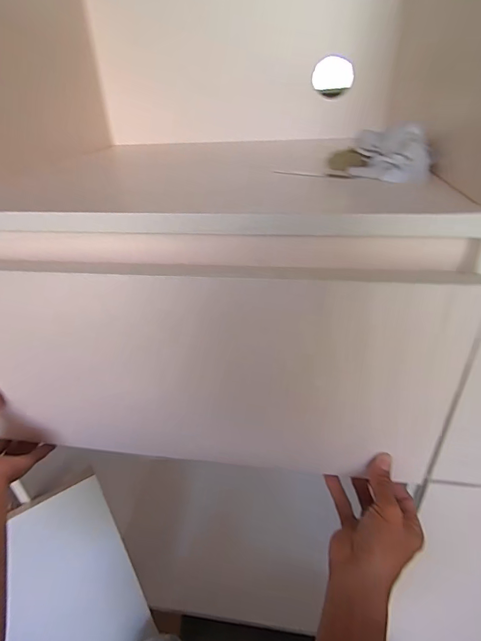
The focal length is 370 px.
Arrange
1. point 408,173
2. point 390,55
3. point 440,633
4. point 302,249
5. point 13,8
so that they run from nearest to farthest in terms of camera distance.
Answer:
point 302,249
point 408,173
point 13,8
point 390,55
point 440,633

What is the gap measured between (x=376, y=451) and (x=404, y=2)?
0.67 metres

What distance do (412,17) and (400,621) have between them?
1.13 meters

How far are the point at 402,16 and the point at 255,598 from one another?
1.12 m

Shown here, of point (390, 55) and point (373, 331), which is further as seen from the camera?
point (390, 55)

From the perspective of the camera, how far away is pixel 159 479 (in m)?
0.93

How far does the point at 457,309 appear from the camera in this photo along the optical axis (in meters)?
0.32

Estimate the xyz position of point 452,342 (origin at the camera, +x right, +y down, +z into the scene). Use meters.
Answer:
(0.191, 0.020, 0.334)

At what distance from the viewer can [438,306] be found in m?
0.33

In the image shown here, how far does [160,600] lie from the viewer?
0.84 metres

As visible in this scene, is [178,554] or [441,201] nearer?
[441,201]

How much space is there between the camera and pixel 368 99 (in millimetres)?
665

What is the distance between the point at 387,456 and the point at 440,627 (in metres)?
0.65

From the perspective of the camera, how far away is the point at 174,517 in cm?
90.8

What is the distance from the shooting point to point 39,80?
62.4cm

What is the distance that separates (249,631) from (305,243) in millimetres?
839

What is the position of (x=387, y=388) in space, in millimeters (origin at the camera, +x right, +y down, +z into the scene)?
(155, 71, 391)

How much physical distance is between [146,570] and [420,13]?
120.5cm

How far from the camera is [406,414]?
0.39 meters

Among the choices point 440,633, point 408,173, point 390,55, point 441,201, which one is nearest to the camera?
point 408,173

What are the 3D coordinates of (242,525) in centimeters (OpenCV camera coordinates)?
(0.5, 47.9, 86.9)

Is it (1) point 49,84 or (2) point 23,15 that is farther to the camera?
(1) point 49,84

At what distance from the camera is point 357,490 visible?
45.1 centimetres
